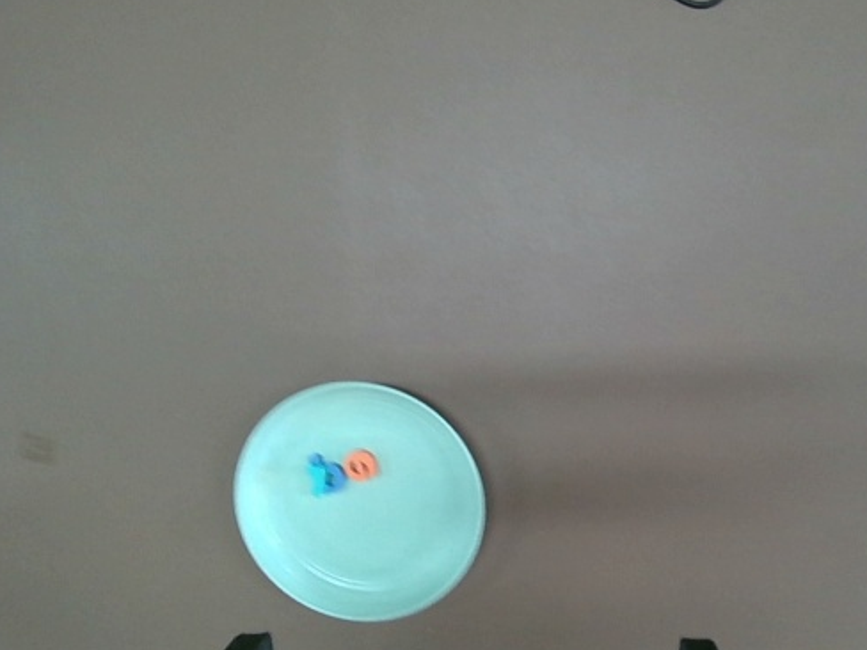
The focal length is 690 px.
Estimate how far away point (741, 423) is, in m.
0.54
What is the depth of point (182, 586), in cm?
59.5
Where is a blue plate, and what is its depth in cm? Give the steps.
Pixel: (375, 549)
Endpoints: (235, 501), (484, 501)
Span in the image = 484 - 235 = 249 px
Real span ~ 20.1 cm
Distance from the camera = focal length * real span / span in the image = 690 * 20.1 / 249 = 55.7 cm
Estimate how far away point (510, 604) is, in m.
0.58
